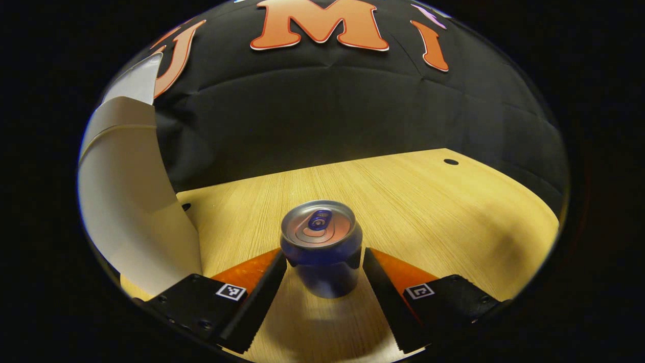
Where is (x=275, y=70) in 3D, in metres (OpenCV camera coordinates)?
(-0.114, -0.304, 0.298)

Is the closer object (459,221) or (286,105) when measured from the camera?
(459,221)

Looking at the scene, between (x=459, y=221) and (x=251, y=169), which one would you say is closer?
(x=459, y=221)

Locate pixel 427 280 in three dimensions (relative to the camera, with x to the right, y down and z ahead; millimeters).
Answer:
(69, 74, 72)

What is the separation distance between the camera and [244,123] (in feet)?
1.21

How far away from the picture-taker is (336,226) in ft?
0.38

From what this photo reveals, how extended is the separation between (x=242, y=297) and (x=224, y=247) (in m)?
0.23

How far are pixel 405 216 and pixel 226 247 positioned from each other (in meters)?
0.33

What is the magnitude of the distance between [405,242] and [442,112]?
595mm

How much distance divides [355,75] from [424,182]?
36.8 cm

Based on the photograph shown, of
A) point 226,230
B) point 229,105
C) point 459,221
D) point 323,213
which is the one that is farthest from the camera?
point 229,105

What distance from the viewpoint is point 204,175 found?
43.8 centimetres

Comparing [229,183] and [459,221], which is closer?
[459,221]

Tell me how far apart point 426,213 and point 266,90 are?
47.1 cm

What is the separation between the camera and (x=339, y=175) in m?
0.45

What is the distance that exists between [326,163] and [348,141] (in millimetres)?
106

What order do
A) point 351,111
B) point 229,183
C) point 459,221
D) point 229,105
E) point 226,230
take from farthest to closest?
point 229,183
point 351,111
point 229,105
point 226,230
point 459,221

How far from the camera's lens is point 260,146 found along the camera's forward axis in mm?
427

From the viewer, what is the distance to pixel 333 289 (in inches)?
4.94

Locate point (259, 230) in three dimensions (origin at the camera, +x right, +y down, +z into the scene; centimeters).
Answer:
(-11.9, 10.5, 28.0)

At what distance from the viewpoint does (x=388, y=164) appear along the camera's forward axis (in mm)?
473

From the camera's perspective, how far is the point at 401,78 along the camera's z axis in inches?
13.88

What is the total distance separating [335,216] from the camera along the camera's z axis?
4.91 inches
